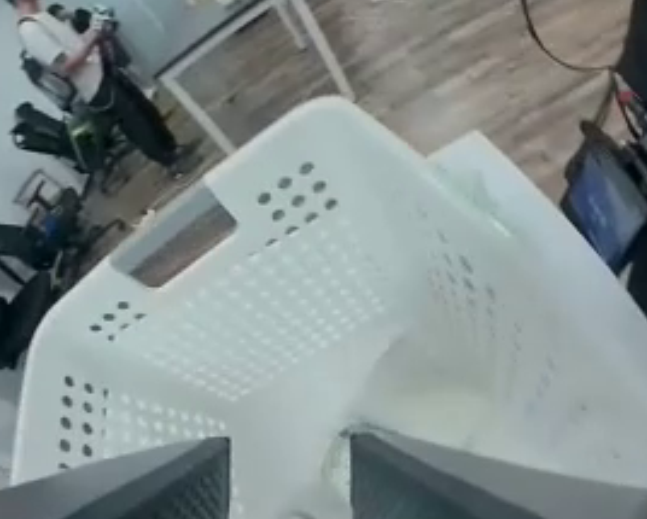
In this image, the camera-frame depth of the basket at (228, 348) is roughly 28.6 centimetres.
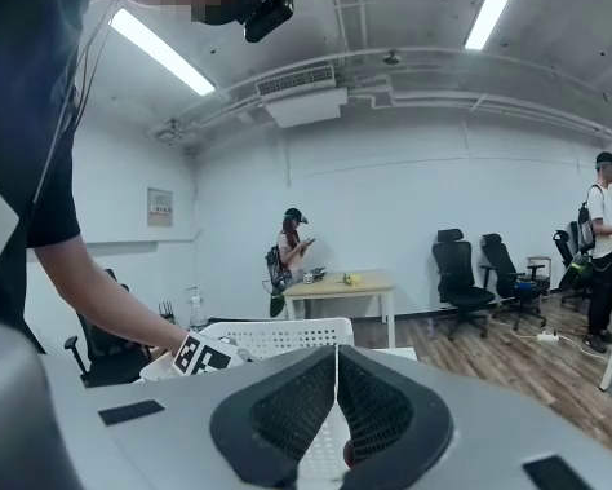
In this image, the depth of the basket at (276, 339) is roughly 45.5 centimetres.
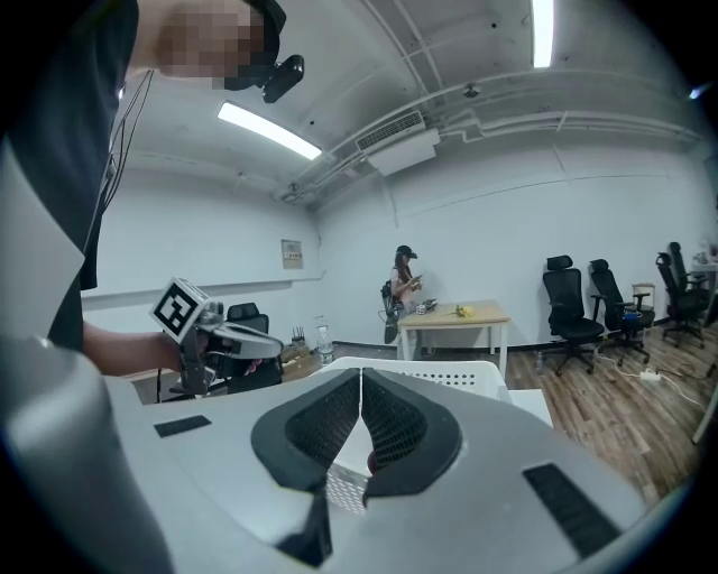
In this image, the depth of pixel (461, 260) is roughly 208.8 centimetres.
